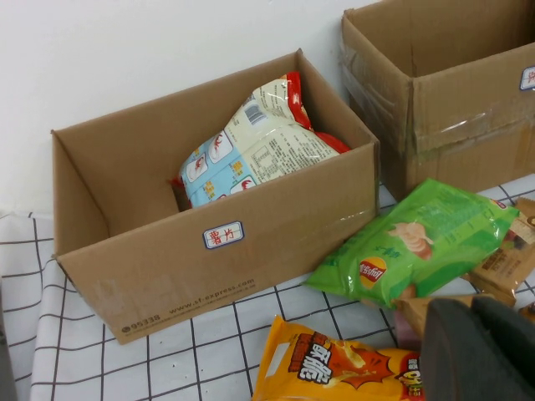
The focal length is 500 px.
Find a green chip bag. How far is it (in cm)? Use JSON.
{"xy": [445, 229], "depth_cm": 49.0}
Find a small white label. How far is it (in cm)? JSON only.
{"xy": [226, 234], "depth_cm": 48.2}
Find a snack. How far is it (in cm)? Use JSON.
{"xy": [305, 365], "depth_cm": 41.7}
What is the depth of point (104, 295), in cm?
48.0
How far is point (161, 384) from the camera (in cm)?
50.3
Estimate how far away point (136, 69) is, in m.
0.593
